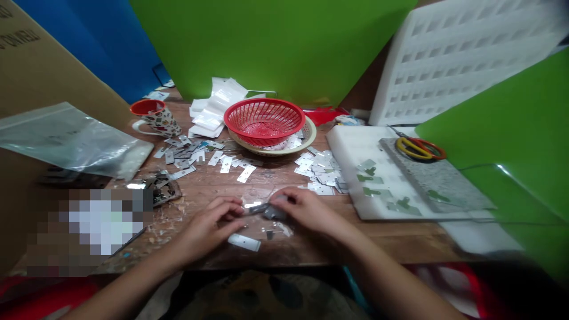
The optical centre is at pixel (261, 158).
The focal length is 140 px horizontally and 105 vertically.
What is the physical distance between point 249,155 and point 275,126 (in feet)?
0.439

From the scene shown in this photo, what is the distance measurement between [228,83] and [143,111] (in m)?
0.271

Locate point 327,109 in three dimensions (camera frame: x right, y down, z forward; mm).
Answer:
(265, -260, 559)

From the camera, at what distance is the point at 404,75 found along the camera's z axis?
36.9 cm

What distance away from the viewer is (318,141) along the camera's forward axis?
47.2 centimetres

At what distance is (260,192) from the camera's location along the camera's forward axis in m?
0.349

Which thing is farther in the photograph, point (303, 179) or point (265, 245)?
point (303, 179)

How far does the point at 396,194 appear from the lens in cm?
30.3

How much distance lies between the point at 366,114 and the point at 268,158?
0.479 m

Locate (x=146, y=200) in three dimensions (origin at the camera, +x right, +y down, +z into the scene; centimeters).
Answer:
(-24.3, 11.8, 29.7)

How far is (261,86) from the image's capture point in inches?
19.05

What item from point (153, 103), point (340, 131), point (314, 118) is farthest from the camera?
point (314, 118)

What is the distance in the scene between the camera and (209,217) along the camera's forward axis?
0.216 metres

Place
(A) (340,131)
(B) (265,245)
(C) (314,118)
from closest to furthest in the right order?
(B) (265,245)
(A) (340,131)
(C) (314,118)

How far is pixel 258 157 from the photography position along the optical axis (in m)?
0.412

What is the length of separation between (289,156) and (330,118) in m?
0.307

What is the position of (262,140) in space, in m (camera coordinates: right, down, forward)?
(0.005, -0.054, 0.305)

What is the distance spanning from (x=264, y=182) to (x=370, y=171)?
0.256m

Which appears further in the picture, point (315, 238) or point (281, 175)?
point (281, 175)

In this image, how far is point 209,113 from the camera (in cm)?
44.9

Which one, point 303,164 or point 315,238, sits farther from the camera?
point 303,164

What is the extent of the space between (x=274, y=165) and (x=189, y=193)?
0.235m

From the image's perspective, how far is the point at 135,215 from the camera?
0.993 ft
